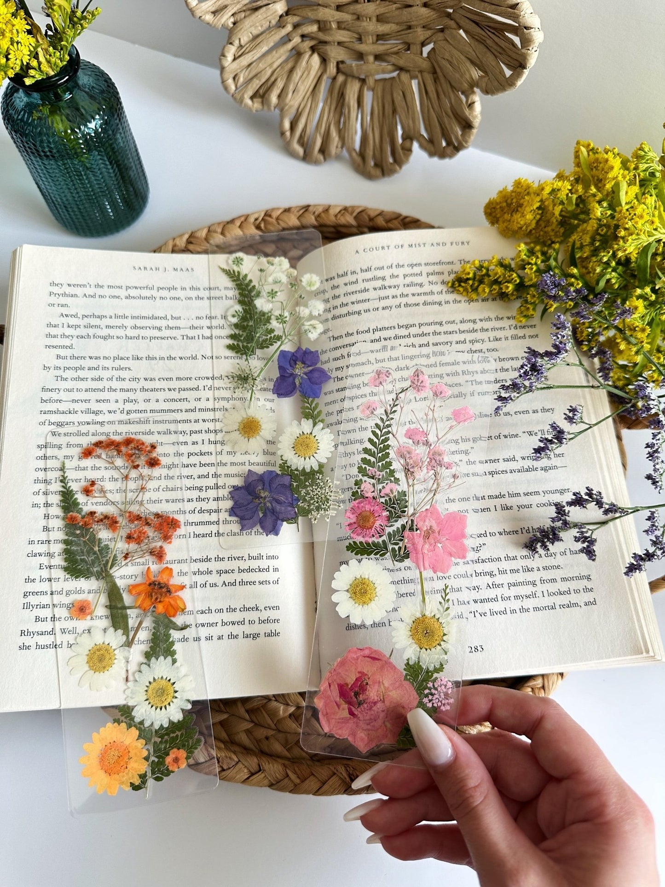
Edge to edge, how wide is the clear laminated bookmark at (400,549)?
A. 3.4 in
B. 1.5 in
C. 2.3 in
D. 1.0 in
C
Please estimate the real-world length of the clear laminated bookmark at (400,549), taking its longest visible dimension.
A. 6.1 in
B. 3.4 in
A
Measure the width of the pressed pink carnation at (364,699) from the image.
A. 1.4 in
B. 2.9 in
A
What's the distance between the pressed pink carnation at (364,699) and the clear laminated bookmark at (400,549)?
A. 2.2 in
B. 0.7 in
C. 1.2 in
A
